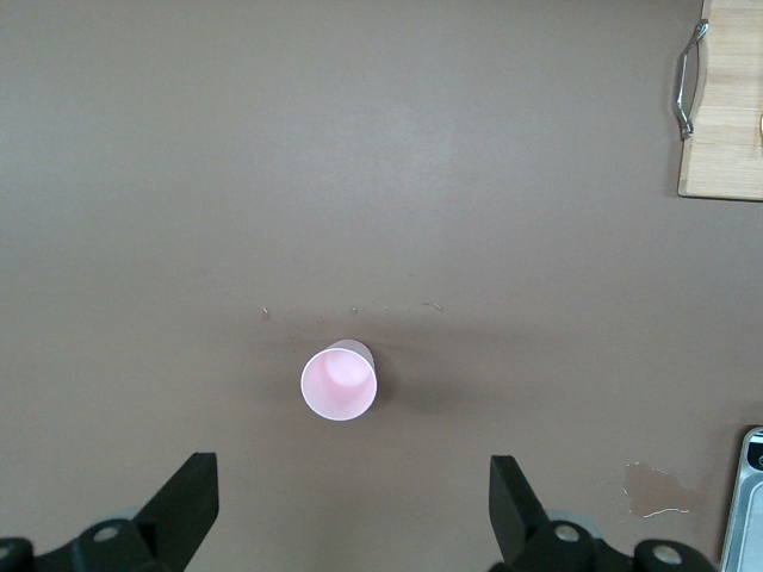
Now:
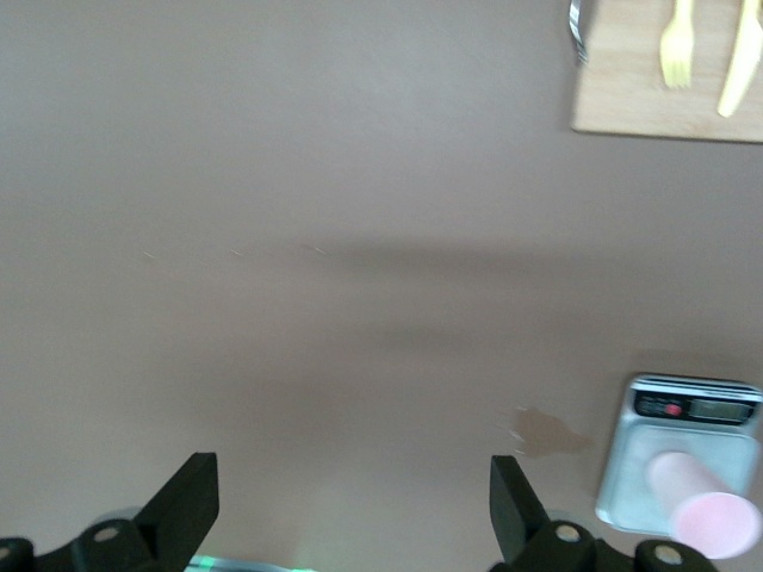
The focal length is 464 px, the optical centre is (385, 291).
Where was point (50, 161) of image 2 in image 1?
[183, 219]
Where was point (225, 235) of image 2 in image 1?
[347, 290]
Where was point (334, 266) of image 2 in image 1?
[452, 320]
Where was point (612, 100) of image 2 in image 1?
[716, 169]
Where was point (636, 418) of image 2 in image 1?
[755, 473]
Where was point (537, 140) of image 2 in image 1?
[647, 203]
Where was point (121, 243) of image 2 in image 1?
[241, 298]
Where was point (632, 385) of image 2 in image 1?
[749, 439]
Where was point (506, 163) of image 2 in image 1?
[619, 224]
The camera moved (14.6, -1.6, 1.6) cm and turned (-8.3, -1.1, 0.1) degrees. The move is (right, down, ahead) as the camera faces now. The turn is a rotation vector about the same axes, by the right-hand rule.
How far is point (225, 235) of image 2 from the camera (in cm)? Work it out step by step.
Same point in image 1: (347, 290)
Lens distortion: small
Without the rotation = (347, 290) rotated by (8.3, 1.1, -0.1) degrees = (356, 222)
Disparity in x = 356 − 225 = 131 px
Pixels from centre = 356 − 385 = -29 px
Depth = (focal length × move right − pixels from centre × move ahead) / disparity = (464 × 14.6 − (-29) × 1.6) / 131 = (6774.4 − (-46.4)) / 131 = 6820.8 / 131 = 52.1 cm
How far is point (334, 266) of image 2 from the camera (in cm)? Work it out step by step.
Same point in image 1: (452, 320)
Lens distortion: small
Without the rotation = (452, 320) rotated by (8.3, 1.1, -0.1) degrees = (461, 253)
Disparity in x = 461 − 334 = 127 px
Pixels from centre = 461 − 385 = 76 px
Depth = (focal length × move right − pixels from centre × move ahead) / disparity = (464 × 14.6 − 76 × 1.6) / 127 = (6774.4 − 121.6) / 127 = 6652.8 / 127 = 52.4 cm
